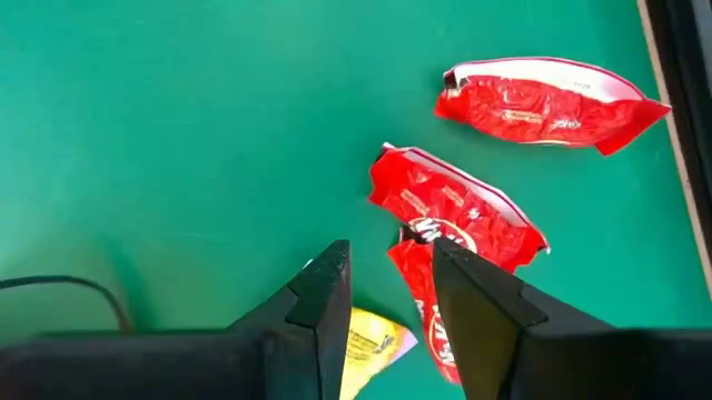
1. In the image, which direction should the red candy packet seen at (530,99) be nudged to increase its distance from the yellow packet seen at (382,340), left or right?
right
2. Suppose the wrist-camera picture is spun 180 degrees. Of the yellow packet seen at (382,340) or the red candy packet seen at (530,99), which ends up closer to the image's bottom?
the red candy packet
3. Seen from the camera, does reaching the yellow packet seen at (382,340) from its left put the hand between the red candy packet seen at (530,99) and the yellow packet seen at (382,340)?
no
